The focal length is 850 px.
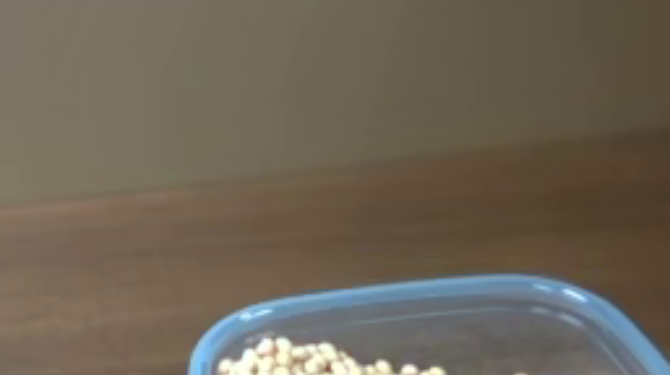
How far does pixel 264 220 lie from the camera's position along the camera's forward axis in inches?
22.43

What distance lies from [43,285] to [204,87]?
186 mm

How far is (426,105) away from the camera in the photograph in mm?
637

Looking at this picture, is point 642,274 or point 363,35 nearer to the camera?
point 642,274

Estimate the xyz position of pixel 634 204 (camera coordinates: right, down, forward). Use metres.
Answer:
(0.182, 0.011, 0.568)

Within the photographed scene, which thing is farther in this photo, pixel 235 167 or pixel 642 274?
pixel 235 167

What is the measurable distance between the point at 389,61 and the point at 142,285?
0.244 meters

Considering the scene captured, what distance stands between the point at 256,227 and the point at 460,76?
0.189 m

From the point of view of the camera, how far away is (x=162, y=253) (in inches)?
20.98

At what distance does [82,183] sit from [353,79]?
0.697ft

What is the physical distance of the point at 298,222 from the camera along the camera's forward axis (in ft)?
1.850

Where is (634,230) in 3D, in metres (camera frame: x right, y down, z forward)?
(0.172, 0.026, 0.536)

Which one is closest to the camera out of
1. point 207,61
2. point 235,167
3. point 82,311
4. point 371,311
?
point 371,311

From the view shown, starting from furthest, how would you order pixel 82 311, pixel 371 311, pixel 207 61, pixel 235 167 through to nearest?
pixel 235 167 > pixel 207 61 > pixel 82 311 > pixel 371 311

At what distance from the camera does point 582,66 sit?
0.647m

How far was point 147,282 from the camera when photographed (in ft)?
1.638

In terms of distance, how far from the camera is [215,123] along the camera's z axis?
613 mm

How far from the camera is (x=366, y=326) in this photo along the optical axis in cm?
34.4

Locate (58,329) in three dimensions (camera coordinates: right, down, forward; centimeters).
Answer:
(-15.6, 8.0, 45.7)

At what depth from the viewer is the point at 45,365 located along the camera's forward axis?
1.390 feet

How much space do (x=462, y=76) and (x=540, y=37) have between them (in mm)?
59

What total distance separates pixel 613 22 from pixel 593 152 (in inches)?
3.59
